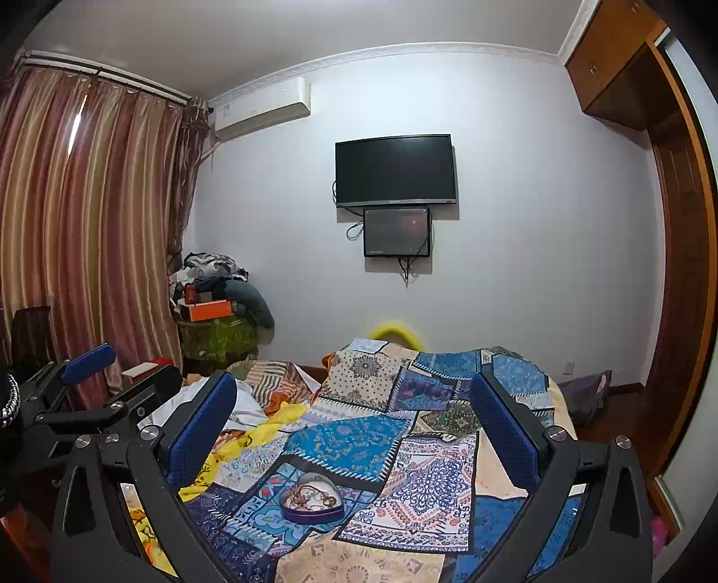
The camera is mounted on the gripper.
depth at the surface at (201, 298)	160.4 centimetres
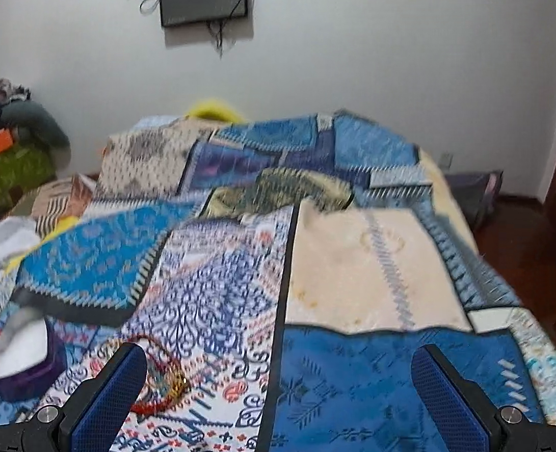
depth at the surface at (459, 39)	118.8 centimetres
